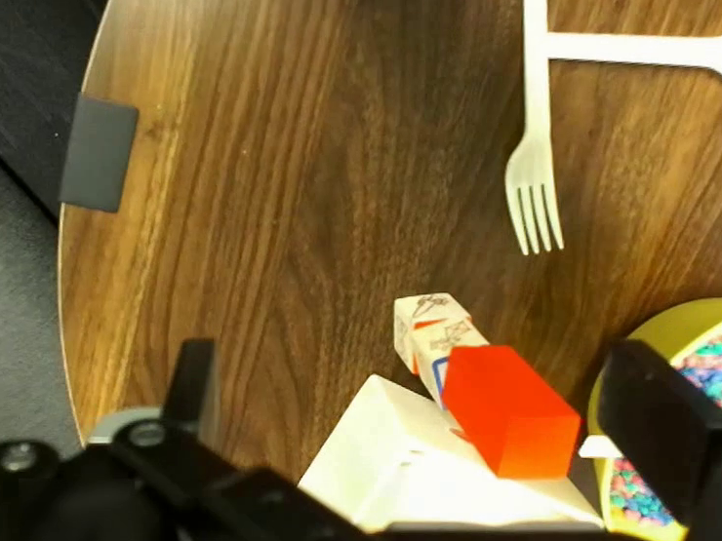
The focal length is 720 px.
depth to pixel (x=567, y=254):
399 millimeters.
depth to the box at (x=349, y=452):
372 millimeters.
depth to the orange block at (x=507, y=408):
280 millimeters.
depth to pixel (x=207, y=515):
89 millimeters.
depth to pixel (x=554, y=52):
349 millimeters.
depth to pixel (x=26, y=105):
1219 millimeters.
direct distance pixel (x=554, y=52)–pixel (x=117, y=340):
251 millimeters.
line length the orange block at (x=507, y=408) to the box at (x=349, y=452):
118 millimeters.
